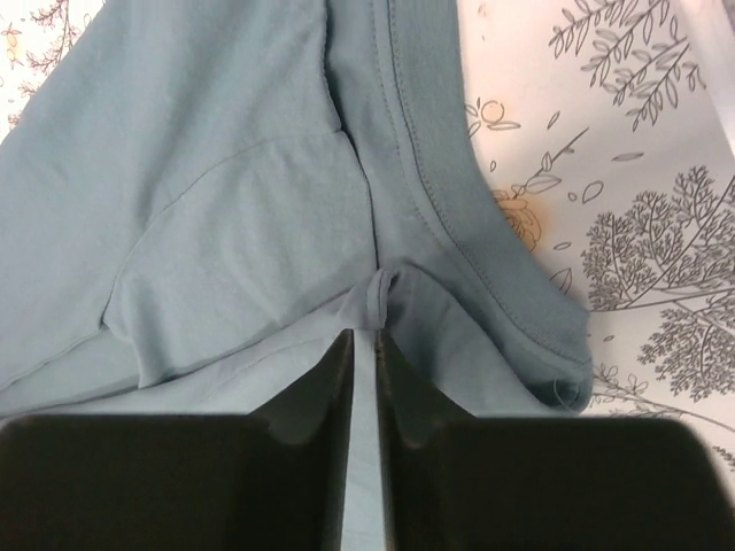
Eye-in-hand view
Relative to the camera, the small pleat at pixel (377, 301) sits at a depth of 0.179 meters.
The distance between the lens and pixel (657, 348) is 0.167 meters.
The small pleat at pixel (377, 301) and pixel (396, 167) sit about 0.054 meters from each other.
Comparing pixel (527, 389) and pixel (237, 167), the smaller distance from the camera belongs to pixel (527, 389).
The distance from the camera to pixel (535, 299) comes out to 0.174 meters.
Measured from the camera, pixel (416, 102) is 0.166 meters away.
Of pixel (396, 167) and pixel (89, 125), the more remote from the camera is pixel (89, 125).
